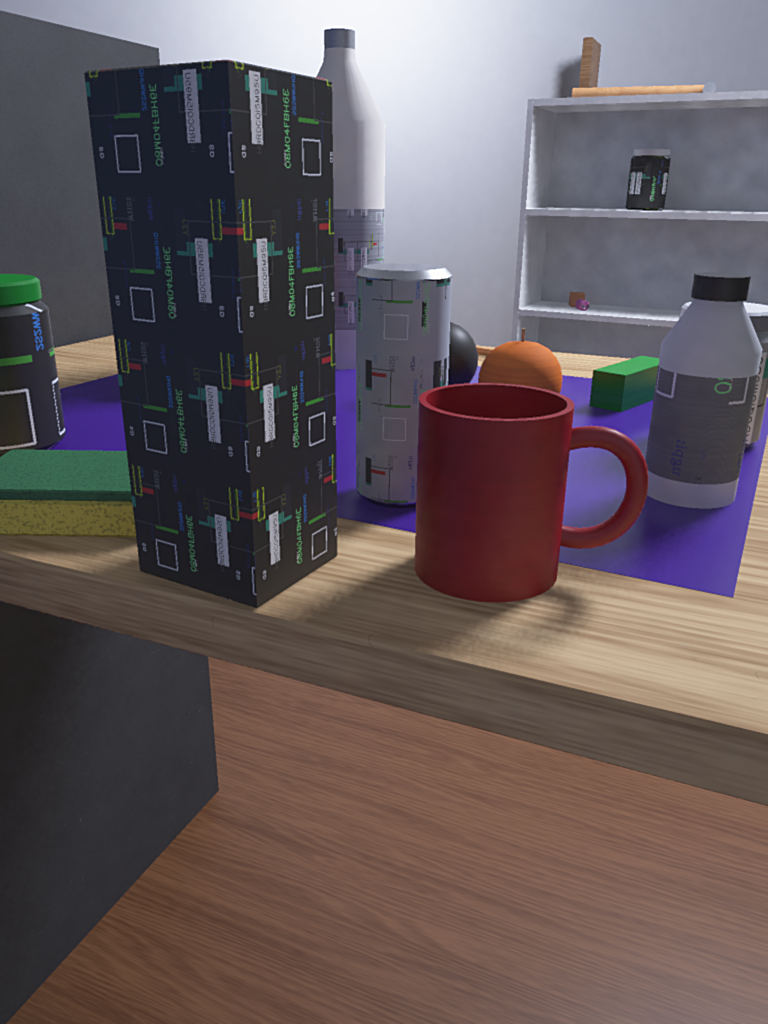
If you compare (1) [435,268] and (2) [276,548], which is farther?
(1) [435,268]

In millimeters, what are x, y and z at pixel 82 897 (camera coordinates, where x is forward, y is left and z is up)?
(1150, 428, -547)

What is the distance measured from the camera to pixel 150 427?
14.07 inches

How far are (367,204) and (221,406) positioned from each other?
52.3cm

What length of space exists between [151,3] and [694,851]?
9.989 ft

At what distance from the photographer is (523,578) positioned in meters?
0.37

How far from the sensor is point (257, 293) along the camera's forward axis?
1.042 ft

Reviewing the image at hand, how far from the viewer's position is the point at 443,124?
3.25 metres

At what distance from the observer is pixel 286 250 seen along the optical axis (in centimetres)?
32.8

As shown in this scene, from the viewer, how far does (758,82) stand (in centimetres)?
360.7

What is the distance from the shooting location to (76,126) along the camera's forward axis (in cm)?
92.1

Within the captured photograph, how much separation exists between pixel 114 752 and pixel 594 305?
1615 millimetres

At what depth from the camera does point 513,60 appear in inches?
127.80

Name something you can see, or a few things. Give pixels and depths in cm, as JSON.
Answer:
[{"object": "box", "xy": [222, 316], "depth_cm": 31.7}, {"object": "sponge", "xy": [65, 493], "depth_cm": 42.1}]

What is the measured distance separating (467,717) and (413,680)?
0.03 metres

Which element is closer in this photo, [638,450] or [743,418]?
[638,450]

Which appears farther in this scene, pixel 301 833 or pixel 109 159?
pixel 301 833

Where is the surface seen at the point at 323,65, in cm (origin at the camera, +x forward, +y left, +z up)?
(76.3, 5.7, 42.1)
